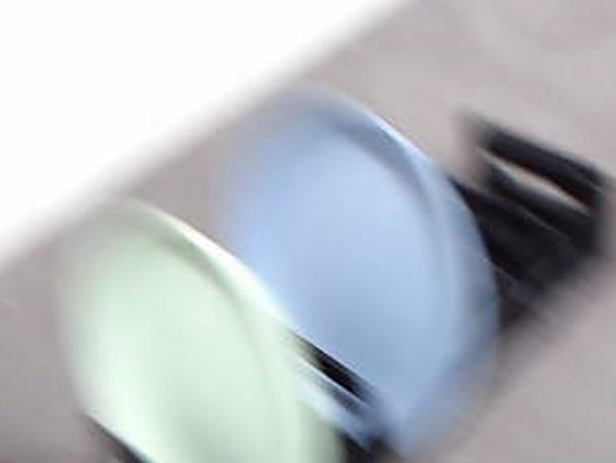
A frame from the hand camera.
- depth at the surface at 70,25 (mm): 772
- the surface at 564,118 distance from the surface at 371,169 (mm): 323
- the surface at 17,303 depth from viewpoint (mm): 773
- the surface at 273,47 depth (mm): 917
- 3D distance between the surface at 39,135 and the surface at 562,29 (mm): 498
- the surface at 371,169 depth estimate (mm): 554
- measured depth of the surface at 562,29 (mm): 915
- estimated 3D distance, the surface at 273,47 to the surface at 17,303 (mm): 342
